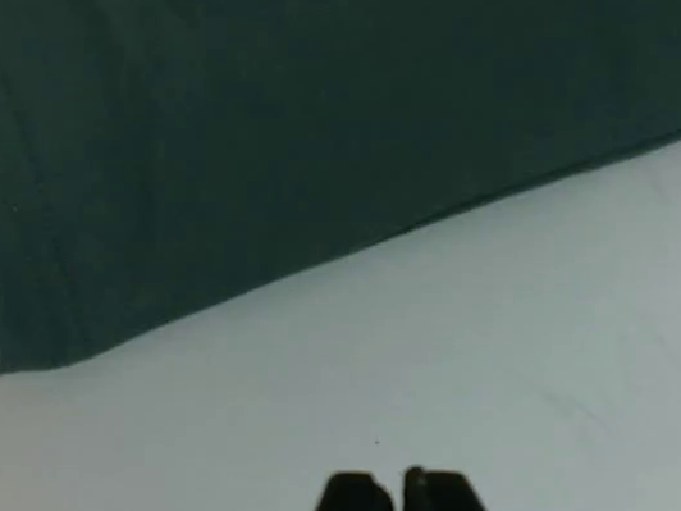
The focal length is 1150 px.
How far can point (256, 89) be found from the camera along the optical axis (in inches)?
10.18

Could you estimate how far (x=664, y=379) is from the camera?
0.889 ft

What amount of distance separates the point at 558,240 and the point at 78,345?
0.367 ft

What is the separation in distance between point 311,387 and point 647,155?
0.310 feet

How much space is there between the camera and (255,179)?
0.260 meters

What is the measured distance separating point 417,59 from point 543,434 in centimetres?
9.2

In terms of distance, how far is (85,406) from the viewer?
262 mm

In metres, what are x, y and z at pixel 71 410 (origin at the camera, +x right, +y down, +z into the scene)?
(-0.061, 0.035, 0.262)

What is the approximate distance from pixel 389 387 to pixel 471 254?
1.43 inches

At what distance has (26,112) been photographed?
0.839 feet

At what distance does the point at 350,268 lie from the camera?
0.264 metres

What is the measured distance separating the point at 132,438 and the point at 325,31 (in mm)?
102

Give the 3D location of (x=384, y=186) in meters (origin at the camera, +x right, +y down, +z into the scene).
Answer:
(0.010, -0.016, 0.262)

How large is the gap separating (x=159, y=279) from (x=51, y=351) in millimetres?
29

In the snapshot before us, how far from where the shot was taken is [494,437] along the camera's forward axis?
10.60 inches

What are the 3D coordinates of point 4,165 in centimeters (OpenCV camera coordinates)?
(-7.4, -2.0, 25.6)

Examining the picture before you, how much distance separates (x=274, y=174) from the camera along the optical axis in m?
0.260

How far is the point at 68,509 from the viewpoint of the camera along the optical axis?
0.264 meters
